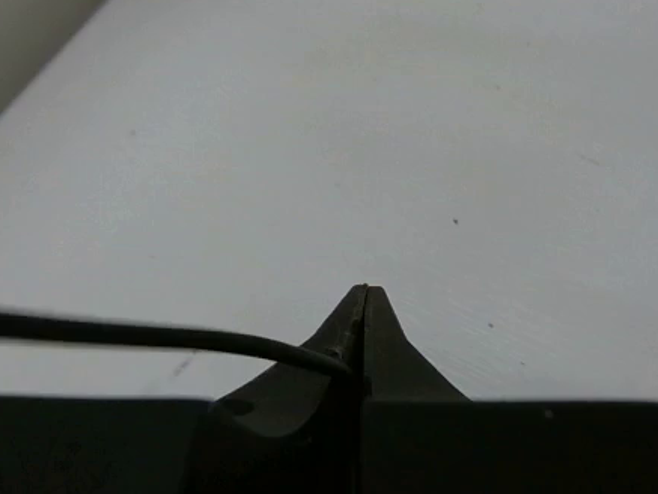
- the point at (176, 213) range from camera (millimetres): 387
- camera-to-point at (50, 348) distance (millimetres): 368
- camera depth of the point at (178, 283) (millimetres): 356
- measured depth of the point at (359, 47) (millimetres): 404
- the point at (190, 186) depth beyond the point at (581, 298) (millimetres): 133
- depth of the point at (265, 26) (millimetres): 455
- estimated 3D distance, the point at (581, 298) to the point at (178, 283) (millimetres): 224
